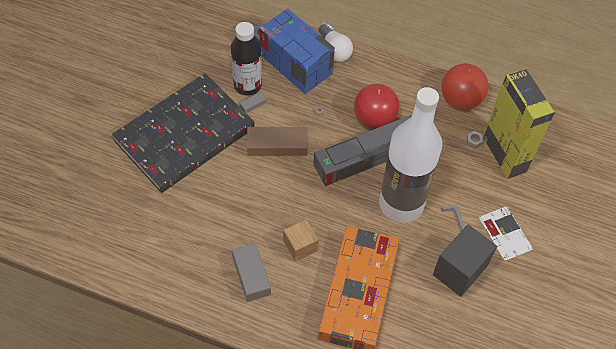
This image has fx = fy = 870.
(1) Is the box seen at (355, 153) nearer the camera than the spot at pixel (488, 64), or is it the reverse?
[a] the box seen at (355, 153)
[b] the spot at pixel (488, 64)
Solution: a
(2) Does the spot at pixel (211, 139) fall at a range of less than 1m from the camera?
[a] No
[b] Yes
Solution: a
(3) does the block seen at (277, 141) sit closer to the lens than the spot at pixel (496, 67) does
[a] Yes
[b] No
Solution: a
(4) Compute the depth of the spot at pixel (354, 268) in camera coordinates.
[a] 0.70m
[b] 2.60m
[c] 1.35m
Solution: c
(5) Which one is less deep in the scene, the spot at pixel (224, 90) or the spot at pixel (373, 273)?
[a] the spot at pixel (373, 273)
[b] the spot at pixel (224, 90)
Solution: a
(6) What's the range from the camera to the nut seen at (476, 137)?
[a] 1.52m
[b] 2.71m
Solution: a
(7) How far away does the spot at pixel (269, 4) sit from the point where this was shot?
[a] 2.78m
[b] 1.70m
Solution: a
